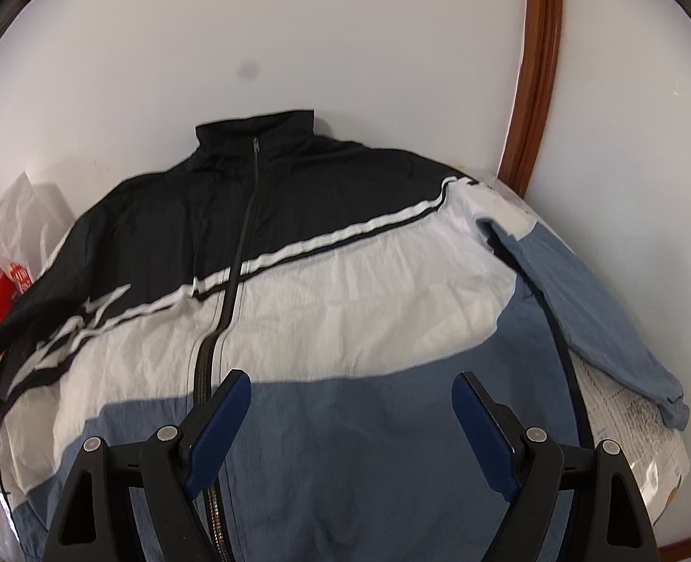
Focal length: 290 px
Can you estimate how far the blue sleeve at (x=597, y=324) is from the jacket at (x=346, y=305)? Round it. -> 12 inches
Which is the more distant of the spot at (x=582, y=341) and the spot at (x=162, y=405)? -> The spot at (x=582, y=341)
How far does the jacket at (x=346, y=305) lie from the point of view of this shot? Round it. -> 9 inches
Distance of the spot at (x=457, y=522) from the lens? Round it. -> 5 inches
